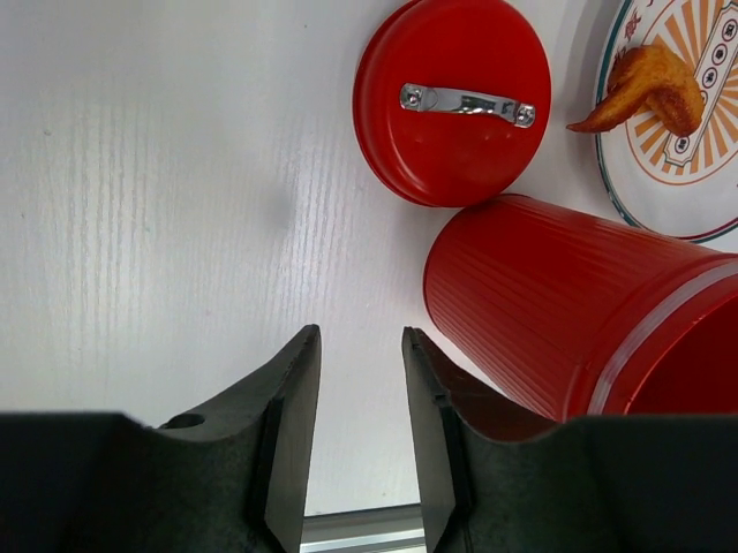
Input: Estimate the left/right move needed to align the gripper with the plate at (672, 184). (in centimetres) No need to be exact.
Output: right 21 cm
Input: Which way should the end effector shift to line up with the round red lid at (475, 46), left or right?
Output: right
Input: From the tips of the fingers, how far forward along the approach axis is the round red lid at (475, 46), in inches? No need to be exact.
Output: ~6 in
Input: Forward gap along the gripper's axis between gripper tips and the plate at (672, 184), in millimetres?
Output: ~170 mm
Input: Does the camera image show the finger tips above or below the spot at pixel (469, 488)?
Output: above
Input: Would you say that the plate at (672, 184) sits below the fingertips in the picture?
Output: no
